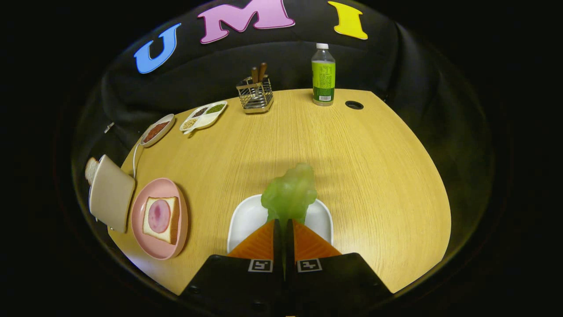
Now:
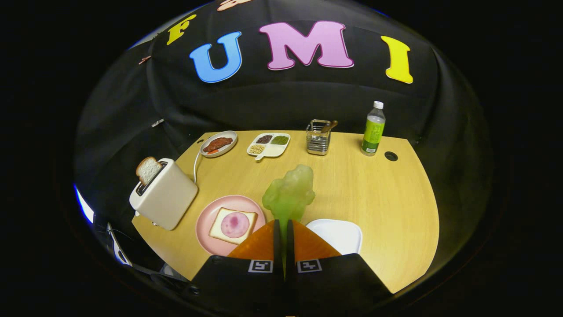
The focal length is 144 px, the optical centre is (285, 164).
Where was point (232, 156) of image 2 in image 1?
[166, 139]
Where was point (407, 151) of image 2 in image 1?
[374, 101]
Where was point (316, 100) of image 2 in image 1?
[255, 61]
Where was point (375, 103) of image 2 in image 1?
[319, 44]
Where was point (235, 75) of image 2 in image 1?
[169, 58]
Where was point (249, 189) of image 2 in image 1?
[177, 169]
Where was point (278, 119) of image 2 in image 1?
[215, 90]
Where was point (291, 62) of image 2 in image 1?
[225, 32]
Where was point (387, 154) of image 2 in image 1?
[348, 103]
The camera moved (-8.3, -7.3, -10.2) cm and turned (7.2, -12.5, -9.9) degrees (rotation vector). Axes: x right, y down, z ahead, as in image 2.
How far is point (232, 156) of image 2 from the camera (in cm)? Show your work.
Same point in image 1: (166, 139)
Lens distortion: too large to triangulate
Estimated depth ≈ 56.5 cm
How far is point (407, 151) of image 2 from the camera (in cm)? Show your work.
Same point in image 1: (374, 101)
Lens distortion: too large to triangulate
Estimated depth ≈ 41.7 cm
